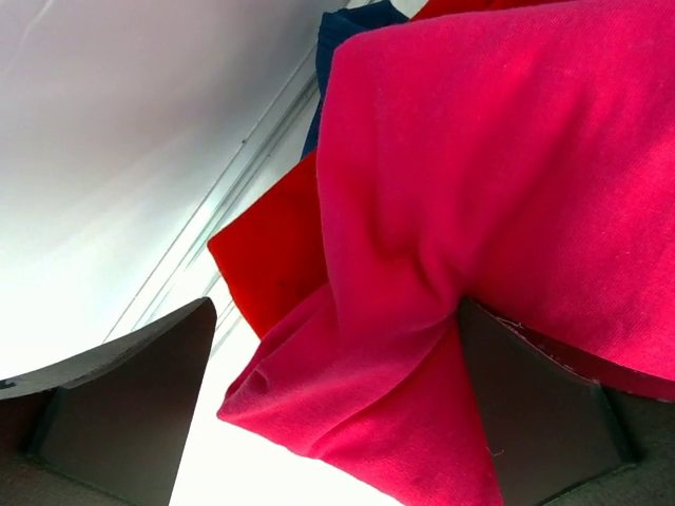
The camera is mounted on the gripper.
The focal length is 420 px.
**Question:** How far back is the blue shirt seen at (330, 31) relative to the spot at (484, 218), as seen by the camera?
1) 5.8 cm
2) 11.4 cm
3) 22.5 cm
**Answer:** 1

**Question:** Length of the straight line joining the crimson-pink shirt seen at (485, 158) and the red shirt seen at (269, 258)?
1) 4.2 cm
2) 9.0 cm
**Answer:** 2

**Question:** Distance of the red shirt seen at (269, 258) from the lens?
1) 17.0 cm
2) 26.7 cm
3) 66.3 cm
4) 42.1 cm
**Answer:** 1

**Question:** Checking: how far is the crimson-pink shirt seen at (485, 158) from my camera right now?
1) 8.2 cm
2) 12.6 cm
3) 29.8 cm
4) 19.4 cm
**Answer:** 2

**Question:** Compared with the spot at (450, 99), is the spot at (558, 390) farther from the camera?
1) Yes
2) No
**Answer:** 2

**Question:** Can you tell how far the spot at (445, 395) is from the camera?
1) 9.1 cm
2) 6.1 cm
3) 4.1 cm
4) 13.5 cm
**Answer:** 4

